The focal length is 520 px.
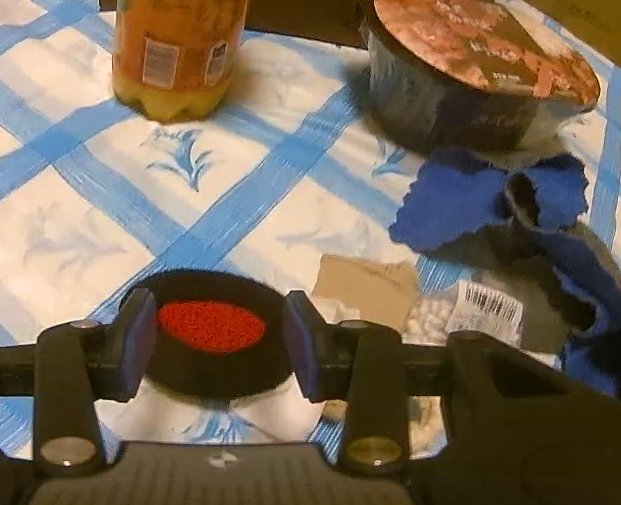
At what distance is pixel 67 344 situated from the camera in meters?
0.091

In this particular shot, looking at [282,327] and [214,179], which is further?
[214,179]

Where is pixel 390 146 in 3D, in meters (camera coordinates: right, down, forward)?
(0.059, -0.076, 0.376)

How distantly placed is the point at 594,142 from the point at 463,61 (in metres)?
0.258

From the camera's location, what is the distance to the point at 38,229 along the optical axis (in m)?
0.261

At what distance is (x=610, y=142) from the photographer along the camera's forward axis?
0.492m

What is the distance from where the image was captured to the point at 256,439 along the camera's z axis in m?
0.239

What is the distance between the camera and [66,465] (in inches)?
2.26

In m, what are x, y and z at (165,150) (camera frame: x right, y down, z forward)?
(-0.092, -0.065, 0.320)

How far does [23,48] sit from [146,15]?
0.447 feet

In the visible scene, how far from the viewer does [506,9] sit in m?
0.406

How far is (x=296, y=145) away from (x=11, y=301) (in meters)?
0.211

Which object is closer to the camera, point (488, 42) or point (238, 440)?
point (238, 440)

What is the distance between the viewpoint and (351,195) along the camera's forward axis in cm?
34.4

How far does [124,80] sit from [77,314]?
167 millimetres

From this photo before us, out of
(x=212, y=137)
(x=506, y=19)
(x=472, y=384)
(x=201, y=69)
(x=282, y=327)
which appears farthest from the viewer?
(x=506, y=19)

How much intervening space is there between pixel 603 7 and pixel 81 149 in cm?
67.5

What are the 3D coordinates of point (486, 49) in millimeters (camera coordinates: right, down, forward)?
(129, -137, 338)

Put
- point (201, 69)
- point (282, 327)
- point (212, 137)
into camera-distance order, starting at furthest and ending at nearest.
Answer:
point (212, 137) → point (201, 69) → point (282, 327)

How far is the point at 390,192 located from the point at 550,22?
0.459 metres

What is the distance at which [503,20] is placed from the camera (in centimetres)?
38.7

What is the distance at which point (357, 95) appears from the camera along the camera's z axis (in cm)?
40.5

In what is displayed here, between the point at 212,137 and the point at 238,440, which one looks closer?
the point at 238,440
